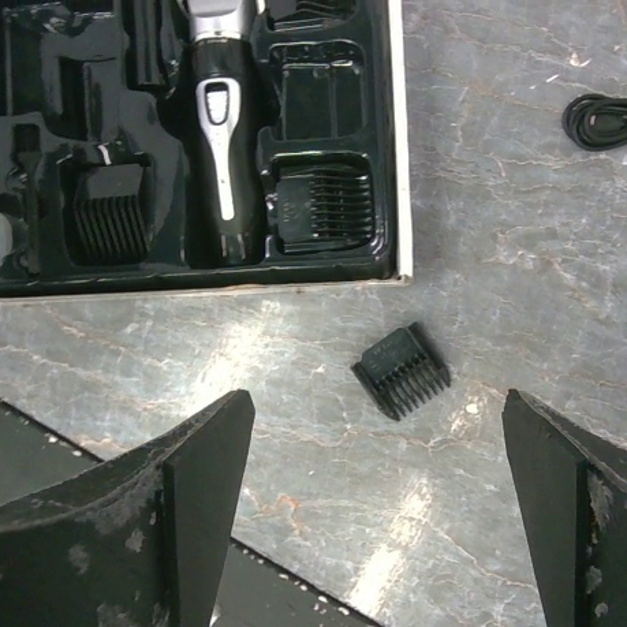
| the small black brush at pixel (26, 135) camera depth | 12 in. |
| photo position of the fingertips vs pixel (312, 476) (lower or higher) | Higher. |
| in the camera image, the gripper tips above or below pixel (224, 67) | Below. |
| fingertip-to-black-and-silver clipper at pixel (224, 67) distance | 9 in. |
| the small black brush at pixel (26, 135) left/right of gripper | Left. |
